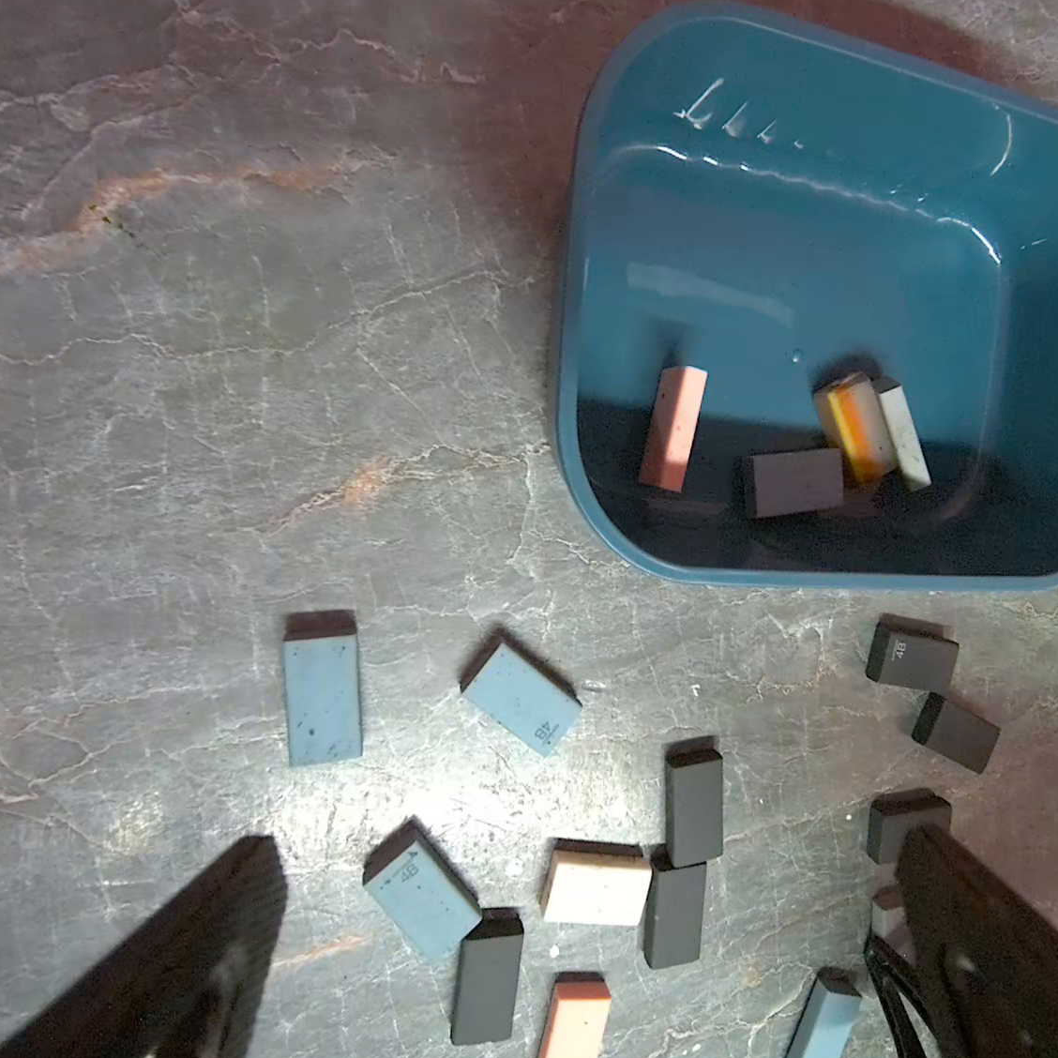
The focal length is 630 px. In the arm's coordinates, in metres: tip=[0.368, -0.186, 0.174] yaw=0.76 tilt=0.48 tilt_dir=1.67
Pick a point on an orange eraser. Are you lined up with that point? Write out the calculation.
Orange eraser: at (581, 994)
Spot straight below the gripper: (463, 602)
Gap right in the picture ≈ 0.046 m
Gap up in the picture ≈ -0.166 m
Picture right, in the arm's axes = (cos(yaw), sin(yaw)) = (cos(0.76), sin(0.76)) = (0.725, 0.689)
Picture up, in the arm's axes = (-sin(yaw), cos(yaw)) = (-0.689, 0.725)
Move = gap right × picture right + gap up × picture up = 0.046 × (0.725, 0.689) + (-0.166) × (-0.689, 0.725) = (0.148, -0.089) m
Target = tip + move = (0.368, -0.186) + (0.148, -0.089) = (0.516, -0.275) m
Length of the move = √(0.148² + (-0.089)²) = 0.173 m
Lined up (within 0.02 m)? 0.173 ≥ 0.02, so no
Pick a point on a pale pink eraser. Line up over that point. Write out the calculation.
Pale pink eraser: at (681, 381)
Spot straight below the gripper: (463, 602)
Gap right in the picture ≈ 0.079 m
Gap up in the picture ≈ 0.079 m
Picture right, in the arm's axes = (cos(yaw), sin(yaw)) = (cos(0.76), sin(0.76)) = (0.725, 0.689)
Picture up, in the arm's axes = (-sin(yaw), cos(yaw)) = (-0.689, 0.725)
Move = gap right × picture right + gap up × picture up = 0.079 × (0.725, 0.689) + 0.079 × (-0.689, 0.725) = (0.003, 0.112) m
Target = tip + move = (0.368, -0.186) + (0.003, 0.112) = (0.371, -0.074) m
Length of the move = √(0.003² + 0.112²) = 0.112 m
Lined up before the move (within 0.02 m)? 0.112 ≥ 0.02, so no
